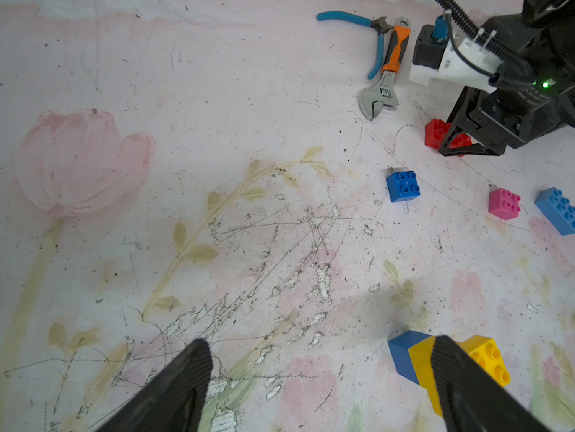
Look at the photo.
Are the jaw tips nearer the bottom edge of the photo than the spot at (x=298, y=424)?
No.

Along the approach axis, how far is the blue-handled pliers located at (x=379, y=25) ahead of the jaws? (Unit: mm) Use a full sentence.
For the fingertips to be even with the blue-handled pliers located at (x=379, y=25), the arm must advance 416 mm.

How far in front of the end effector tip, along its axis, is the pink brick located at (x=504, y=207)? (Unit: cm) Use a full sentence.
The pink brick located at (x=504, y=207) lies ahead of the gripper tips, along the gripper axis, by 25.4 cm.

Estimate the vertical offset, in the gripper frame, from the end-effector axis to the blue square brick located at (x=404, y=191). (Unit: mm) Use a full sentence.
In gripper coordinates, the vertical correction needed to align with the blue square brick located at (x=404, y=191) is 39 mm down.

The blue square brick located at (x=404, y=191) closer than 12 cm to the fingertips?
No

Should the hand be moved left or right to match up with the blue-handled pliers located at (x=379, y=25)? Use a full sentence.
To grasp the blue-handled pliers located at (x=379, y=25), the jaws have to slide right.

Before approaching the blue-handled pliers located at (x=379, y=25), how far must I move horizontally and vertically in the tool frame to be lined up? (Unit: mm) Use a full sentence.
The in-plane displacement from the gripper axis to the blue-handled pliers located at (x=379, y=25) amounts to 90 mm to the right and 143 mm up.

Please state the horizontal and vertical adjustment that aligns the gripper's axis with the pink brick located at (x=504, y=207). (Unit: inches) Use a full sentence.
To line the gripper up with the pink brick located at (x=504, y=207) in its own frame, it should move 9.9 in to the right and 2.9 in down.

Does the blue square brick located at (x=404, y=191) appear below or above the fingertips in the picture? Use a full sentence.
The blue square brick located at (x=404, y=191) appears above the fingertips in the picture.

